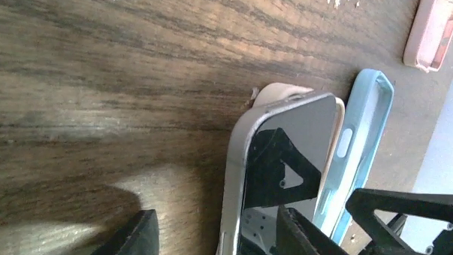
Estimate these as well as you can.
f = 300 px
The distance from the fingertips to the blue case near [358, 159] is 194 mm.
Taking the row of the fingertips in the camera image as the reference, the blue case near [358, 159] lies above it.
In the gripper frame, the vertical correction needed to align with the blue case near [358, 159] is 63 mm down.
